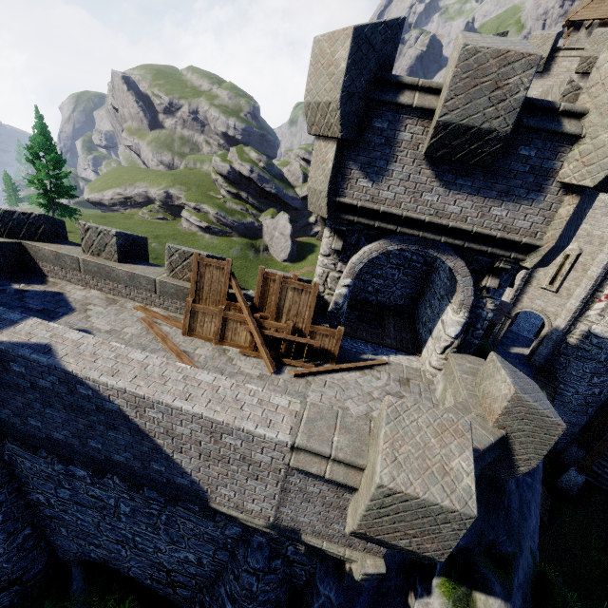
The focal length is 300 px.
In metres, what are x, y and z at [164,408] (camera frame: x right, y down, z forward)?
(-2.47, 1.85, 5.40)

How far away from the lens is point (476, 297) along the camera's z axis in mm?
8008

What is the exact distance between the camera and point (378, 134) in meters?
6.58

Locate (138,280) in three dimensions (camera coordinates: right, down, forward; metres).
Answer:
(-5.13, -0.72, 9.40)

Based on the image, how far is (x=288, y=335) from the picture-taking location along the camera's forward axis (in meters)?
8.30

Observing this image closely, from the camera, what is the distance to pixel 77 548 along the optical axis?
33.2ft

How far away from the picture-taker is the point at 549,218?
6504mm

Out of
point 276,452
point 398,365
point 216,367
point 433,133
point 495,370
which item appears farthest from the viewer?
point 398,365

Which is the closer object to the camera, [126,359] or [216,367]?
[126,359]

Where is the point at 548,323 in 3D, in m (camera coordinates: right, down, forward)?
(14.53, 1.16, 18.06)

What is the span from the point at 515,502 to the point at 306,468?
6749 mm

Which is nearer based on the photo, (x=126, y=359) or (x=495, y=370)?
(x=126, y=359)

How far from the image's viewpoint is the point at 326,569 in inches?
271

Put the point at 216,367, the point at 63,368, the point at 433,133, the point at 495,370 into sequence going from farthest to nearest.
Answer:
the point at 216,367 > the point at 495,370 > the point at 433,133 > the point at 63,368

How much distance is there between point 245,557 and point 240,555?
139 mm

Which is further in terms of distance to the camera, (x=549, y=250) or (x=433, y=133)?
(x=549, y=250)

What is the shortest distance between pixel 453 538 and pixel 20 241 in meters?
13.6

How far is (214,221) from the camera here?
56.9m

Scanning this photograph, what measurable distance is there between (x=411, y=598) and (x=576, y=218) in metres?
9.57

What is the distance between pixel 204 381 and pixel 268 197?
60.3m

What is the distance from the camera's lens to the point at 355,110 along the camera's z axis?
6.29 meters

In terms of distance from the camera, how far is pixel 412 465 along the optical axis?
14.1ft

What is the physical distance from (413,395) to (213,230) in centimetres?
5465
